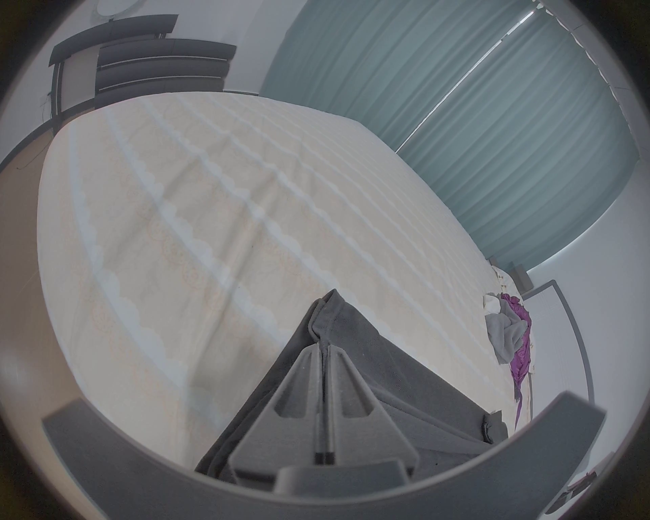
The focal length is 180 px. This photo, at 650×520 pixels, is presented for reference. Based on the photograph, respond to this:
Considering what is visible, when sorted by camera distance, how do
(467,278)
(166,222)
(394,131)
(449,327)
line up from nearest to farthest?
1. (166,222)
2. (449,327)
3. (467,278)
4. (394,131)

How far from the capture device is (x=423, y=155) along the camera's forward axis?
3.810 ft

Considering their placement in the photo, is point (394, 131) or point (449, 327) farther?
point (394, 131)

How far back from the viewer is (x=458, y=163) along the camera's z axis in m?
1.049

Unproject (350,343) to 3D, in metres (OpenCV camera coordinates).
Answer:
(0.023, 0.074, 0.148)

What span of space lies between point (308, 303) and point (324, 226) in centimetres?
10.7

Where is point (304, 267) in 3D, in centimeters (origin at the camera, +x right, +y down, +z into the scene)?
(-2.0, 0.8, 17.9)

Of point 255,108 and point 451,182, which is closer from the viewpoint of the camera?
point 255,108

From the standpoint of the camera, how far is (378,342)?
164mm

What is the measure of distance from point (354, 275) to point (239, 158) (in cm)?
22.3

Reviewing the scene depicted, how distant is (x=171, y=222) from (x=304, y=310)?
0.145 meters

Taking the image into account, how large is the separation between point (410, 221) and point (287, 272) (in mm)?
369

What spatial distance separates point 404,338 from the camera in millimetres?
200

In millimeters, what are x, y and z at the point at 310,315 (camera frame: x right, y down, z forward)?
(-12, 50, 155)

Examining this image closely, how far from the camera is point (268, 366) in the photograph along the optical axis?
0.382 ft

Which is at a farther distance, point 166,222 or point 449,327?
point 449,327

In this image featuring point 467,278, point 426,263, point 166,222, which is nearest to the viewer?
point 166,222

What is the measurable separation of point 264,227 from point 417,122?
61.11 inches

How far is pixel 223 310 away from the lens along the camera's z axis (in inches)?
4.73

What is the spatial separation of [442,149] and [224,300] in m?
1.633

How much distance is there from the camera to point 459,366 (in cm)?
23.3

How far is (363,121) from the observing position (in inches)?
48.07

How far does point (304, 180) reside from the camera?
0.258 m
